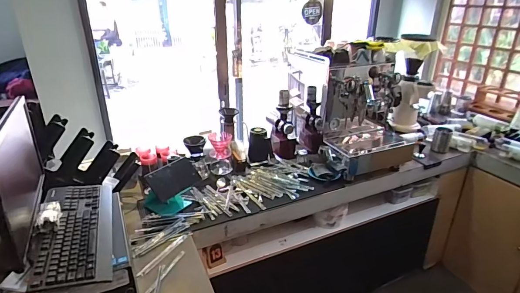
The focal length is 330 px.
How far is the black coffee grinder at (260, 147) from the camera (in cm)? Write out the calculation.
Edge pixels: (260, 127), (260, 163)
Real size ≈ 18.9 cm
Apparent size = 163 − 127 = 36 px
Distance = focal length × real size / apparent size = 330 × 18.9 / 36 = 173.2 cm
